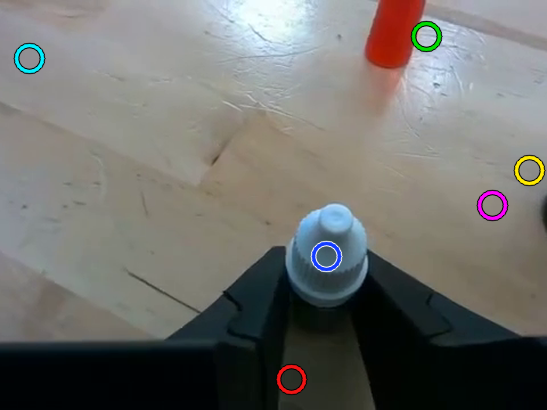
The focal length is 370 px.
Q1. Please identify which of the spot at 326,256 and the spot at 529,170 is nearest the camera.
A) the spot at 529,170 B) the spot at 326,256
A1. B

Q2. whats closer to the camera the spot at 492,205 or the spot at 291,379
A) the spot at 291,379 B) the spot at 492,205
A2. A

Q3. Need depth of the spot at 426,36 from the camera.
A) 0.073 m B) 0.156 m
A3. B

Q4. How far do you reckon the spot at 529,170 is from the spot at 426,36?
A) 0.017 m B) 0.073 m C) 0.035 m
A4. B

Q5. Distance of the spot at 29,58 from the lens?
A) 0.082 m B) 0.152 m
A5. B

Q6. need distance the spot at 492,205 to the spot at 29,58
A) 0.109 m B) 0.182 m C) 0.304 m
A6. B

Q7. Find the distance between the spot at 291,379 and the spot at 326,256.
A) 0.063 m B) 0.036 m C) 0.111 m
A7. B

